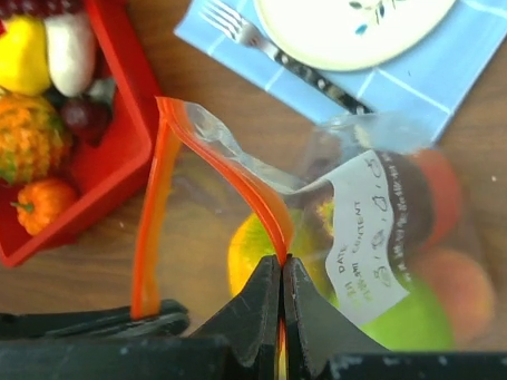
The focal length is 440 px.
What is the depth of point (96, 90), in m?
0.536
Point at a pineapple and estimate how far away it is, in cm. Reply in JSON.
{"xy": [18, 139], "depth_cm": 49.3}
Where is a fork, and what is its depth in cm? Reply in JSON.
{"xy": [216, 13], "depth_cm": 46.4}
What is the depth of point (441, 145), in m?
0.376
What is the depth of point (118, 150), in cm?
54.0
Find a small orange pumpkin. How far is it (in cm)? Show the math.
Pixel: (44, 198)
Endpoints: (19, 222), (63, 182)
Size in pixels = √((63 - 19)² + (222 - 182)²) = 59 px
Real size ≈ 7.6 cm
Distance from the camera = focal length × real size / size in pixels = 440 × 7.6 / 59 = 56.7 cm
